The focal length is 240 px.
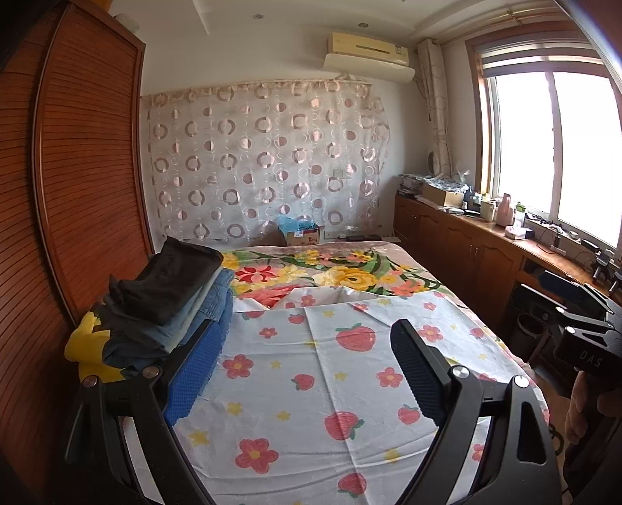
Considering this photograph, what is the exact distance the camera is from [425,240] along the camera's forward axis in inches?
71.97

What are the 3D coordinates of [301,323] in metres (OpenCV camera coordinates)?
(-0.008, 0.122, 0.469)

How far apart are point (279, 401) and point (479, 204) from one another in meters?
1.934

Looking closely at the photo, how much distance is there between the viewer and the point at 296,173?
1.954 m

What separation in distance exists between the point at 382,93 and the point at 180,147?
73.59 inches

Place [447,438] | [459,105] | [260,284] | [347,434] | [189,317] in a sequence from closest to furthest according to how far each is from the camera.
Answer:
[447,438], [347,434], [189,317], [260,284], [459,105]

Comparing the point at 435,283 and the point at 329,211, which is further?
the point at 329,211

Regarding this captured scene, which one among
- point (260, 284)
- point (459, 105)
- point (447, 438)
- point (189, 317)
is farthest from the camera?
point (459, 105)

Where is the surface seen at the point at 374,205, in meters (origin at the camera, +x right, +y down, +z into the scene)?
(0.645, -0.527, 2.162)

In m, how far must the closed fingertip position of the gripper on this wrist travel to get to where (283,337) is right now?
0.322

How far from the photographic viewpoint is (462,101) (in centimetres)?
139.8

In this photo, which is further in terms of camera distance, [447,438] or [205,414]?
[205,414]

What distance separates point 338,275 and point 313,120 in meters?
1.397

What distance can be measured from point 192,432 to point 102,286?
760 millimetres

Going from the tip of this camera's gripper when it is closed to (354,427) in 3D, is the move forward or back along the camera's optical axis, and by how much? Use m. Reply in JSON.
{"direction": "forward", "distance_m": 0.129}

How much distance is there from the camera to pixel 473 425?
1.65 inches

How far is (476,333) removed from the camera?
1.311ft

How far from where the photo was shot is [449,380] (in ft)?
0.206

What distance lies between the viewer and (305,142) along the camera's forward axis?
6.089ft

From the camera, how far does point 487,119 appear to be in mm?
1273

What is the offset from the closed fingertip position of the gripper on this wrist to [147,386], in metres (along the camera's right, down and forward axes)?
(-0.052, 0.007, -0.071)

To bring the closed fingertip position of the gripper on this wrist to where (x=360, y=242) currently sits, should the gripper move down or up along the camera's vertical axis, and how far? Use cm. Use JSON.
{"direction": "up", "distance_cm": 16.4}

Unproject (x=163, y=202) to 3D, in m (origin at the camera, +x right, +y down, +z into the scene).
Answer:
(-1.257, -0.520, 1.823)

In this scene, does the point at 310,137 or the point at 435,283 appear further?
the point at 310,137

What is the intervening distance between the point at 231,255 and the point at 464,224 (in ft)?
5.038

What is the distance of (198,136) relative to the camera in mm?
1668

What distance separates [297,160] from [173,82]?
1387mm
